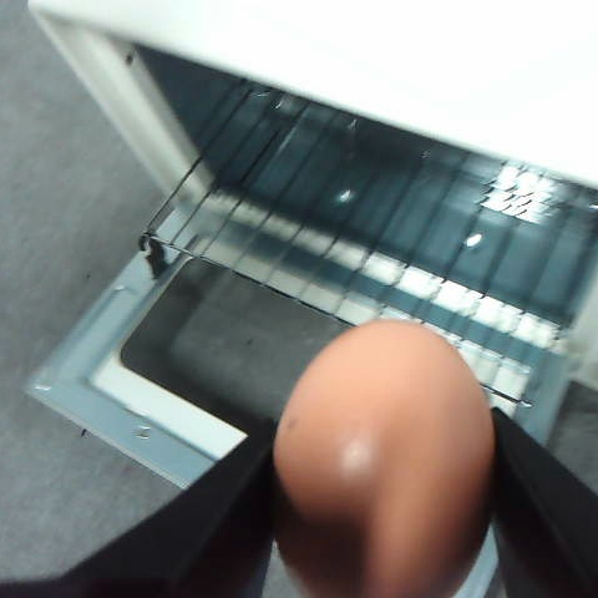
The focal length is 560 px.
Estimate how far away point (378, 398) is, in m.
0.093
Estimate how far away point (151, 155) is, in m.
0.360
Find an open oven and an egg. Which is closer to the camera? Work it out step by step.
Open oven: pixel (470, 87), depth ≈ 20.8 cm
Egg: pixel (383, 462), depth ≈ 8.9 cm
Depths: 8.9 < 20.8
Closer to the camera: egg
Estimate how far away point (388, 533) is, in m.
0.087
